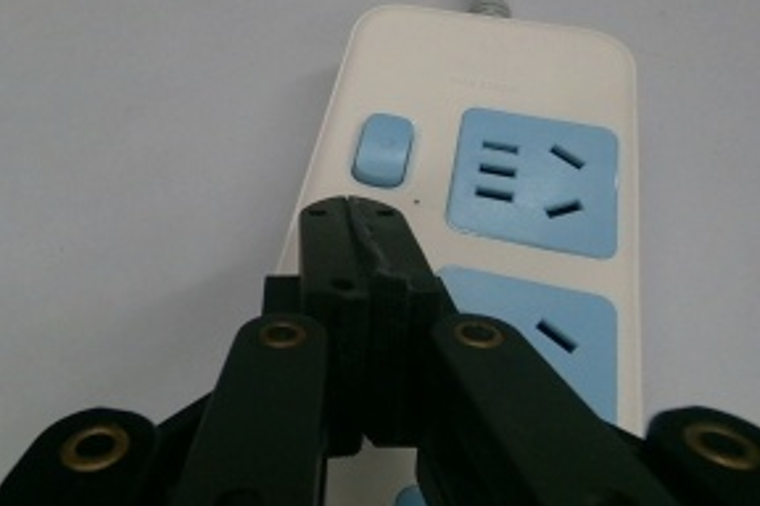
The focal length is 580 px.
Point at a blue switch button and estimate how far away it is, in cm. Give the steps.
Location: (389, 130)
Opposite edges: (360, 145), (407, 156)
Apparent size = sqrt((407 - 360)**2 + (156 - 145)**2) = 48 px
Physical size ~ 1.0 cm
Distance = focal length * physical size / apparent size = 580 * 1.0 / 48 = 12.1 cm
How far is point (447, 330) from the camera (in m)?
0.075
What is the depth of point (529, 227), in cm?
11.7
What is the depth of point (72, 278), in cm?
15.3
